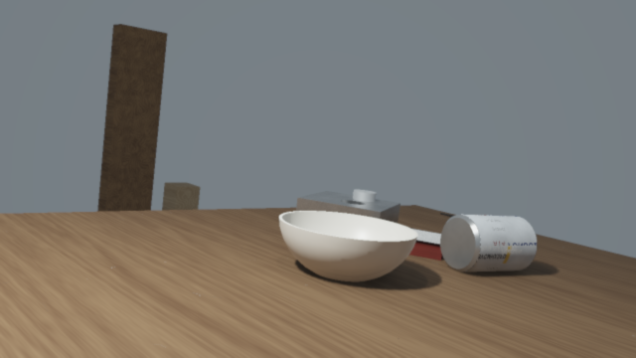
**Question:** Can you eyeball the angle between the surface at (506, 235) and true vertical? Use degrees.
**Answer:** 31

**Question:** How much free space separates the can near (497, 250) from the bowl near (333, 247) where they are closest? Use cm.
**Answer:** 8.6

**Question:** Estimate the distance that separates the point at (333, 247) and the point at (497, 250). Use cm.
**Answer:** 25.3

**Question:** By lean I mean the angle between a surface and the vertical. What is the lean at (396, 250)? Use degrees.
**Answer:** 16

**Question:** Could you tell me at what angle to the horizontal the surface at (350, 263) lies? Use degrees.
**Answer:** 57

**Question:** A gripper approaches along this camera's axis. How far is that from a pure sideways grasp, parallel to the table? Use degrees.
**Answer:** 6

